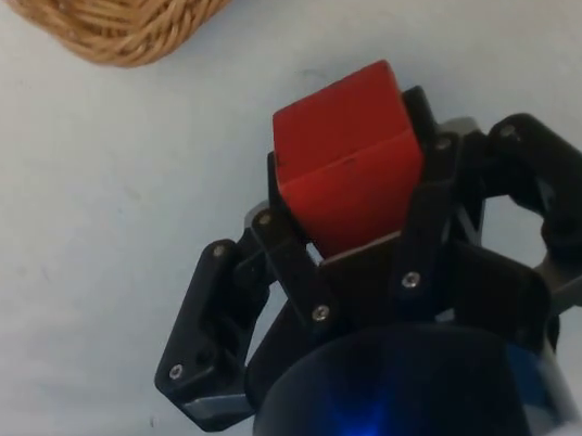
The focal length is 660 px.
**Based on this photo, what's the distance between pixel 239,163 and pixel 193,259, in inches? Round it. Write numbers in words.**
Three inches.

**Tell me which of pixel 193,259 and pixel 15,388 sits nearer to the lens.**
Pixel 193,259.

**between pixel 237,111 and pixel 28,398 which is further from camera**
Pixel 28,398.

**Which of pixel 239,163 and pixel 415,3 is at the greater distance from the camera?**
Pixel 239,163.

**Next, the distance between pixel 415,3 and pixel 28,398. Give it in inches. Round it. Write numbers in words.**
Seventeen inches.

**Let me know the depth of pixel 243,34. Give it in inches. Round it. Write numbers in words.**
Thirteen inches.

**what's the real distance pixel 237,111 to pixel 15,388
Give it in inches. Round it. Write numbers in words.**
Twelve inches.

